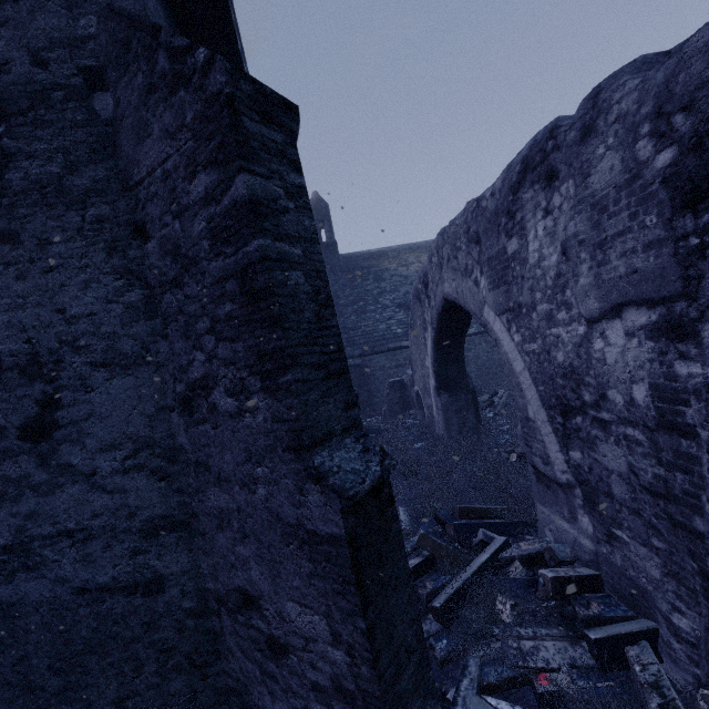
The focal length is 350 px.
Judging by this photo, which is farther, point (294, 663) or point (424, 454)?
point (424, 454)

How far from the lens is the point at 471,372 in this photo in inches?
642

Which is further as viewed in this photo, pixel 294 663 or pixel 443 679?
pixel 443 679

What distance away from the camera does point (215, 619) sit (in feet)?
10.1

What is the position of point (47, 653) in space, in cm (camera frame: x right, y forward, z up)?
(-261, 301, -254)

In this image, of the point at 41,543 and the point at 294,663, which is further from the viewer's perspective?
the point at 41,543

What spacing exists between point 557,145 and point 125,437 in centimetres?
442

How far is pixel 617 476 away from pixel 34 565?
500 cm

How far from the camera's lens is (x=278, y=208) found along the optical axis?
2484mm

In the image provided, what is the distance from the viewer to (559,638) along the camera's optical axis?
3172 millimetres

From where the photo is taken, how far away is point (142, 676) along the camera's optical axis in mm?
3068

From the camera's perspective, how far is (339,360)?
2.70 meters

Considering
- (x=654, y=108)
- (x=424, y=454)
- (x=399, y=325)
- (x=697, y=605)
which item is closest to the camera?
(x=654, y=108)

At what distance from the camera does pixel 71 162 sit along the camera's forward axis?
3041 millimetres

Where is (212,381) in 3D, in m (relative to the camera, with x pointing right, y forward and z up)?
(-1.10, 2.74, -0.21)

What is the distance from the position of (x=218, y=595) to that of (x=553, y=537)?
364 centimetres

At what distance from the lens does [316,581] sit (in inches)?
92.6

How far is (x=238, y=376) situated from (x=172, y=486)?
135 centimetres

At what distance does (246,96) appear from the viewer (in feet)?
7.73

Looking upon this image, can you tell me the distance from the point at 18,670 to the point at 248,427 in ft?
9.89

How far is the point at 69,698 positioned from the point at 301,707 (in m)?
2.13

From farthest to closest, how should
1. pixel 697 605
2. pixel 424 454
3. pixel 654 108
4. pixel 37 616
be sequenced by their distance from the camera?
pixel 424 454, pixel 37 616, pixel 697 605, pixel 654 108

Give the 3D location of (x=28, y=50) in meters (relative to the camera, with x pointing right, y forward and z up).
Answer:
(-2.78, 3.02, 2.59)
